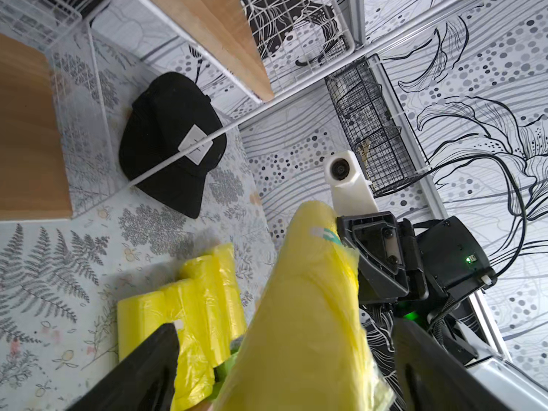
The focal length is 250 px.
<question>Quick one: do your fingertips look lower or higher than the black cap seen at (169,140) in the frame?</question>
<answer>The fingertips are lower in the frame.</answer>
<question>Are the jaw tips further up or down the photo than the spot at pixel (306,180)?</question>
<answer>The jaw tips are further down in the photo.</answer>
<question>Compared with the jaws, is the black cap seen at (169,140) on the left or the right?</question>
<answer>Confirmed: left.</answer>
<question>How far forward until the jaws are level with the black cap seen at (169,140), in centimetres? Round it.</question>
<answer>It's 32cm.</answer>
